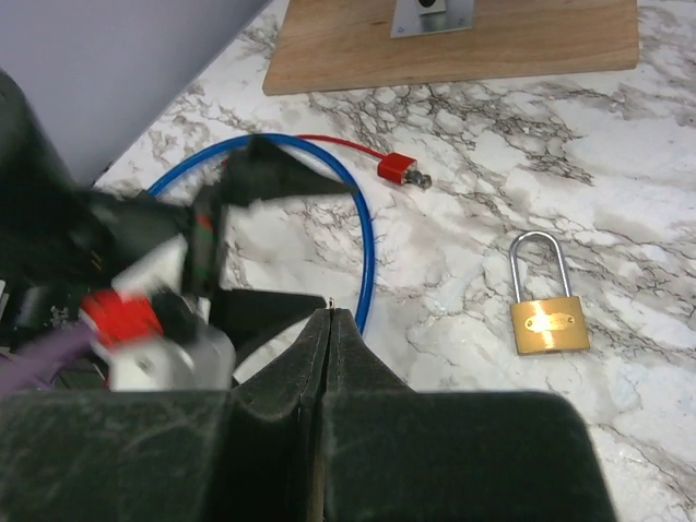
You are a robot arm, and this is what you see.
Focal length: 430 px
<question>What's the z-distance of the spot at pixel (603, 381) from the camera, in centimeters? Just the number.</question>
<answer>34.6</answer>
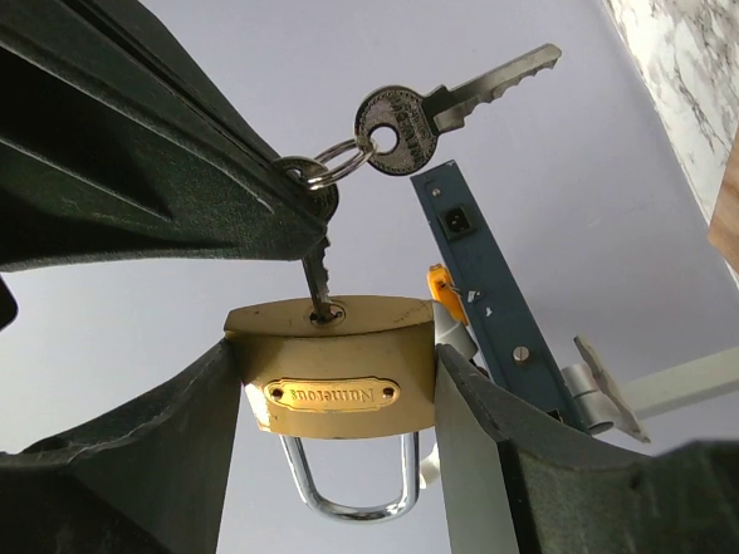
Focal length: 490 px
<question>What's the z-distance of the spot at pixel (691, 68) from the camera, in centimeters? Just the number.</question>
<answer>52.4</answer>
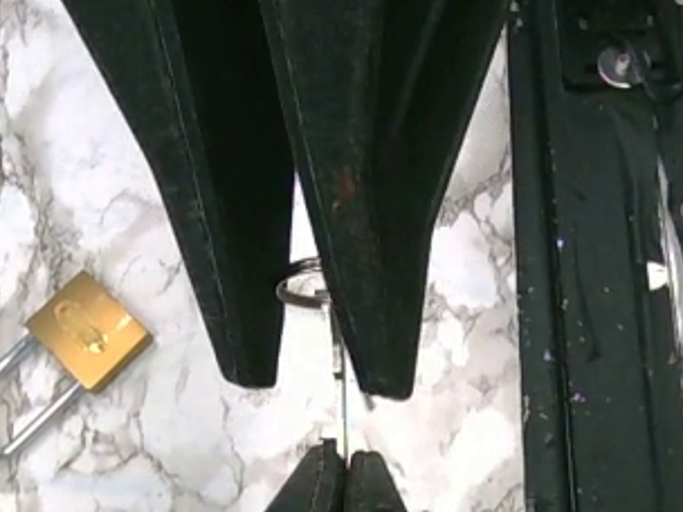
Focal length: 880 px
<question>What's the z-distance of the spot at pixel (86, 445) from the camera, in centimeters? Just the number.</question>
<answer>47.1</answer>
